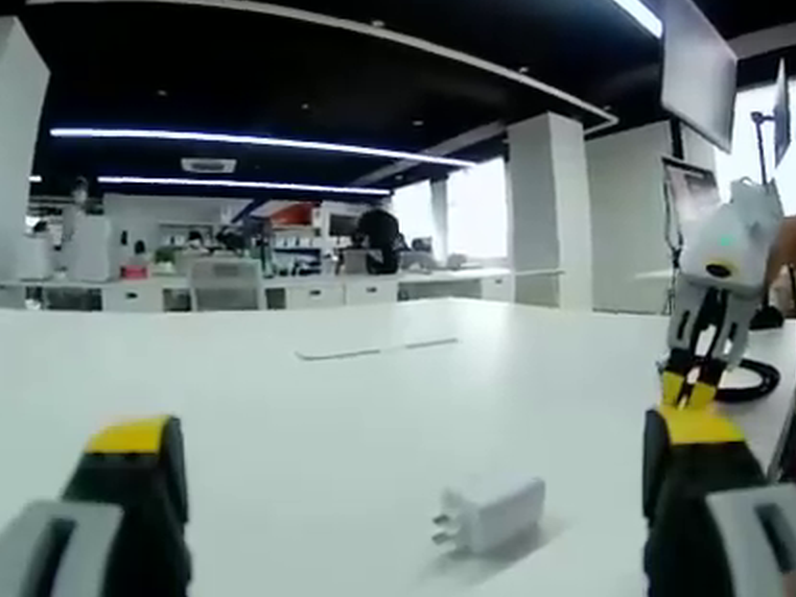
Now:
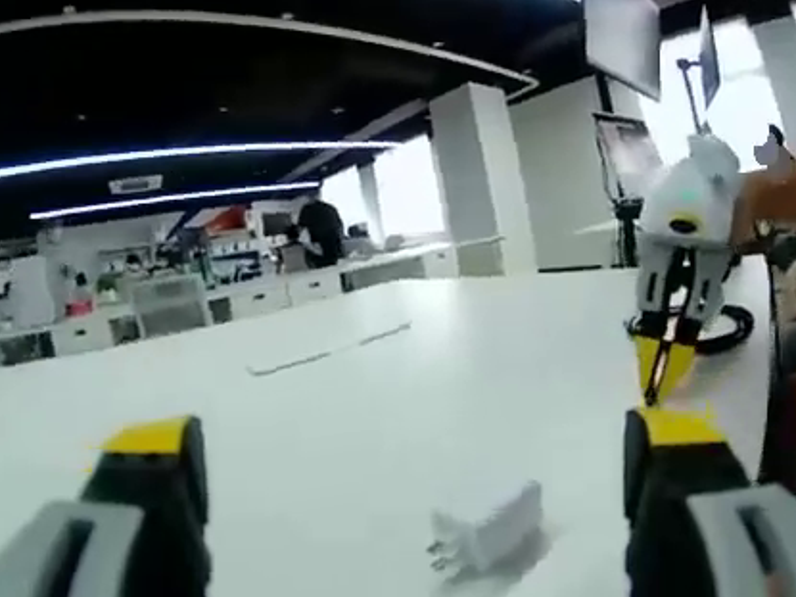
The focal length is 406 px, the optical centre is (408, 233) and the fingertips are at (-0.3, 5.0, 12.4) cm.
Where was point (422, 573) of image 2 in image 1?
[423, 548]
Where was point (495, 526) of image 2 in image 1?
[495, 512]
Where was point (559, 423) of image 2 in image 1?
[578, 442]
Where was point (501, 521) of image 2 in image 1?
[501, 508]
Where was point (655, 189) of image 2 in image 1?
[697, 231]
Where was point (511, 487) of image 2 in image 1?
[517, 481]
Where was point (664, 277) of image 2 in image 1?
[696, 316]
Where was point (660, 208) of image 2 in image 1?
[699, 250]
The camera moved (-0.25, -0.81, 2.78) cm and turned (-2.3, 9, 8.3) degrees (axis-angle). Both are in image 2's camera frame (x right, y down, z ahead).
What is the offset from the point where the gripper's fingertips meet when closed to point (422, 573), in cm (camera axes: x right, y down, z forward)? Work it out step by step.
Same point in image 1: (423, 548)
Lens distortion: too large to triangulate
Estimated depth: about 14.7 cm
Right of the camera: about 0.7 cm
Down from the camera: about 16.7 cm
From the fingertips = (right, down, depth) - fingertips = (0.7, 16.7, 14.7) - (-0.3, 5.0, 12.4) = (1.0, 11.7, 2.3) cm
Is that point where the fingertips would close? no
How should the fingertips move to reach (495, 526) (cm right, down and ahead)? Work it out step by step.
Same point in image 1: (495, 512)
Lens distortion: too large to triangulate
Estimated depth: about 14.3 cm
Right of the camera: about 3.9 cm
Down from the camera: about 13.1 cm
From the fingertips = (right, down, depth) - fingertips = (3.9, 13.1, 14.3) - (-0.3, 5.0, 12.4) = (4.2, 8.1, 1.9) cm
Is that point where the fingertips would close? no
